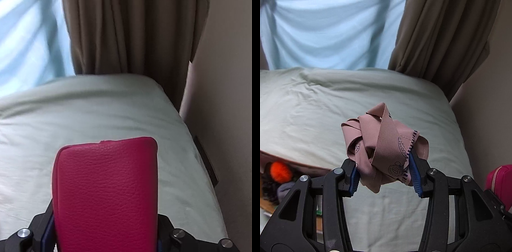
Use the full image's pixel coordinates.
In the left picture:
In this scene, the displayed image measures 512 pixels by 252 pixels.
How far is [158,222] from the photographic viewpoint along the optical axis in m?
0.085

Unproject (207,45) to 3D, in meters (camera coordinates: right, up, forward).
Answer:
(0.338, 0.337, 0.585)

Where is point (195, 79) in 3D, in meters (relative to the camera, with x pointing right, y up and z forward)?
(0.317, 0.219, 0.715)

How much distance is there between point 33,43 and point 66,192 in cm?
95.0

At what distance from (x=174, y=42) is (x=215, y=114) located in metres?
0.370

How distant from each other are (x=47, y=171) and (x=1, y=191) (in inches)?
5.69

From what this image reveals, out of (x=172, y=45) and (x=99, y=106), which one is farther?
(x=172, y=45)

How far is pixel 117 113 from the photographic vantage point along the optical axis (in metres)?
0.572

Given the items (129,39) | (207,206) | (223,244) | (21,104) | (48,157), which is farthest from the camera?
(129,39)

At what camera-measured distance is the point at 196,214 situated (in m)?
0.333

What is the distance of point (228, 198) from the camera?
50.4 cm

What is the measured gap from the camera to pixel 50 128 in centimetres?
51.7

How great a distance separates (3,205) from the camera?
316 millimetres

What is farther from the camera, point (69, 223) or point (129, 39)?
point (129, 39)

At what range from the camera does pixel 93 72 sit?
2.402 feet

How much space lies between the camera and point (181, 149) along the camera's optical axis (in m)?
0.477

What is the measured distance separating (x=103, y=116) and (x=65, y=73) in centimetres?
53.7
